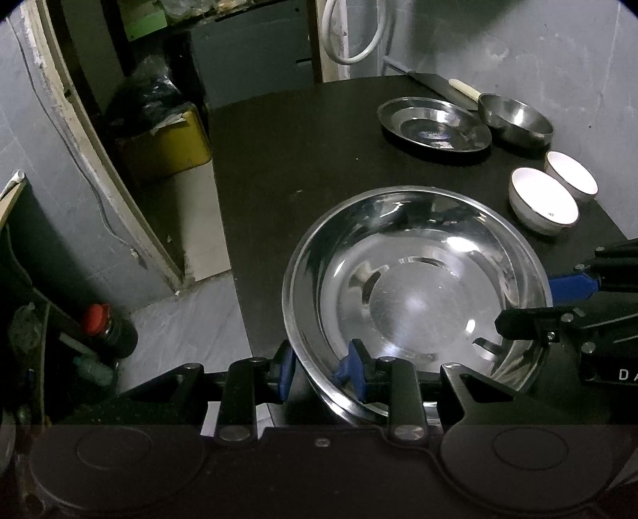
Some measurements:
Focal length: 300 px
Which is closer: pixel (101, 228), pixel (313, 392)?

pixel (313, 392)

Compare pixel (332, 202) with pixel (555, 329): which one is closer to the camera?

pixel (555, 329)

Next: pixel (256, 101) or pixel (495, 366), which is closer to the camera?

pixel (495, 366)

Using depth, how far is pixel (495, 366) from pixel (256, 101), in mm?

502

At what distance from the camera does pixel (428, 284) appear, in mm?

192

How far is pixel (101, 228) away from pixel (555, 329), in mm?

1026

